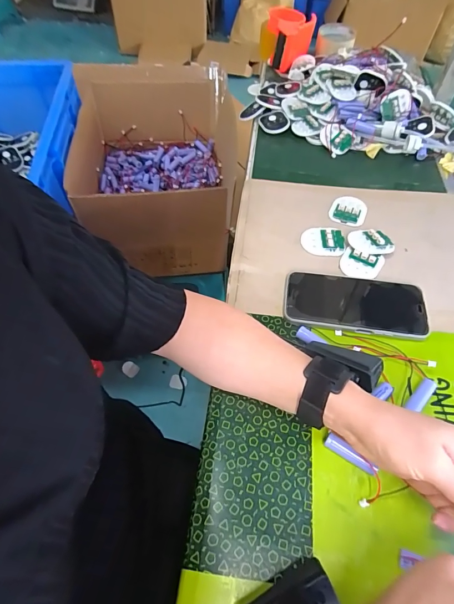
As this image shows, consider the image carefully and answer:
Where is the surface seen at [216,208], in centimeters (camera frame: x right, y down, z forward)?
(-2.0, -17.1, 63.9)

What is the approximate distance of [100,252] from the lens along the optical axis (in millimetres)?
299

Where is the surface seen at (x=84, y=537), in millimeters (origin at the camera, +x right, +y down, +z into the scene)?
(-111, 183, 273)

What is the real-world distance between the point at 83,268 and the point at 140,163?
67.1 centimetres

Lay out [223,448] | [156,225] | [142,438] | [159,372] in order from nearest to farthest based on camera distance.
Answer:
[223,448], [142,438], [156,225], [159,372]

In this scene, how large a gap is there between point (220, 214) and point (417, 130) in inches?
14.33

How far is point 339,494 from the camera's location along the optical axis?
12.41 inches

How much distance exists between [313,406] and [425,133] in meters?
0.544

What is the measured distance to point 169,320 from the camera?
357 mm

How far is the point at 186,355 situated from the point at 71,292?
5.12 inches

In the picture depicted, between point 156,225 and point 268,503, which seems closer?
point 268,503

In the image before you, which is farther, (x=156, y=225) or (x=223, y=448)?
(x=156, y=225)

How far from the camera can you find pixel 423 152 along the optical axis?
22.93 inches

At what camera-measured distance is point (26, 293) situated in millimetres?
229

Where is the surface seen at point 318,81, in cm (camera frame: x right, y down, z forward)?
(17.2, -41.6, 66.2)

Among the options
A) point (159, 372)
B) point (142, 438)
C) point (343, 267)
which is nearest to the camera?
point (343, 267)

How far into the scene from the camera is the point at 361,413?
0.900 feet

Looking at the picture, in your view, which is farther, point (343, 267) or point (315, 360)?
point (343, 267)

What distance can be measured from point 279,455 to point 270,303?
0.566 feet

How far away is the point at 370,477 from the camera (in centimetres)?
32.0

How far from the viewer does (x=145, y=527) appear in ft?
1.379

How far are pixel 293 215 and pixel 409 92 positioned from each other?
0.340 metres

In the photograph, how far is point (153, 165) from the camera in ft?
2.848
